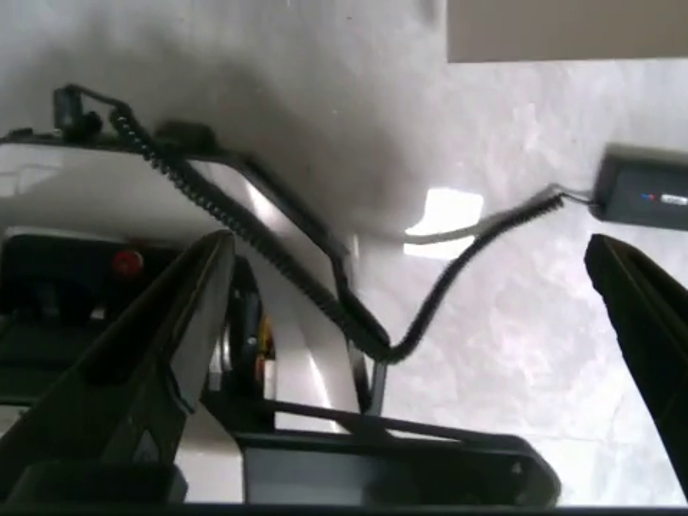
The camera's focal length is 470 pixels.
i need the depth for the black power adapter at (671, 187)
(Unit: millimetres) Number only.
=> 672
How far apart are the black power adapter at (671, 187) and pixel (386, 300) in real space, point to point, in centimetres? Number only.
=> 48.4
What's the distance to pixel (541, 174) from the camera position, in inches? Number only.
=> 28.3
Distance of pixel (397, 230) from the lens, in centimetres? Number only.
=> 78.0
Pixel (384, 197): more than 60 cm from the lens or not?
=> Yep.
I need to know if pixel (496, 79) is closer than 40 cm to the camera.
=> Nope.
